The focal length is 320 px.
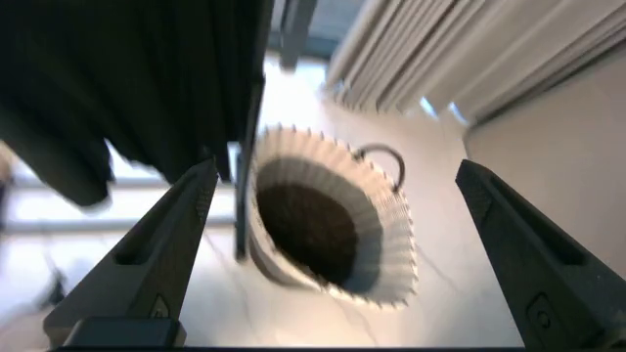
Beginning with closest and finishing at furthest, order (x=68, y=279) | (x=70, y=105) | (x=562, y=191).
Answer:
(x=70, y=105) → (x=68, y=279) → (x=562, y=191)

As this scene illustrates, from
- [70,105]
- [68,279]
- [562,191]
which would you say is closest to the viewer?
[70,105]

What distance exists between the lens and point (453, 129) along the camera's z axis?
1558 millimetres

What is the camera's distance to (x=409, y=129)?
4.768ft

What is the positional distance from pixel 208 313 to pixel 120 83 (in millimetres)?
827

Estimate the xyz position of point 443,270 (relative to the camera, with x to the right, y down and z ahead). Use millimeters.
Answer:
(525, 364, 1246)

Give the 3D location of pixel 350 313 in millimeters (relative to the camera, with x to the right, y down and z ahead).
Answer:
(137, 468, 1092)

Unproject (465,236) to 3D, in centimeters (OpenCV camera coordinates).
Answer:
(65.5, 24.4, 133.4)

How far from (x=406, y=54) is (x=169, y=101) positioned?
91.3 cm

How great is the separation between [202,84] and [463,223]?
1.26m

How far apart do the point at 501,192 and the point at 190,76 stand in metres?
0.40

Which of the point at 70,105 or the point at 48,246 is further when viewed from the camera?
the point at 48,246

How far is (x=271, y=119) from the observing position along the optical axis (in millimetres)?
1284

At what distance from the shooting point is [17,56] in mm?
262

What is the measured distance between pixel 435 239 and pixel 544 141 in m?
0.59

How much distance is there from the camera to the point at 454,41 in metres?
1.07

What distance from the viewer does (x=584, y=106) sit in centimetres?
112.9

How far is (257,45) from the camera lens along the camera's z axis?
0.43 m

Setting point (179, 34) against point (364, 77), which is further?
point (364, 77)

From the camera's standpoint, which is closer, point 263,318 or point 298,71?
point 263,318

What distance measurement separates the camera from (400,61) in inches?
44.54

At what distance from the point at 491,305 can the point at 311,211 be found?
838 mm

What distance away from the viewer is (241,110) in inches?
22.00
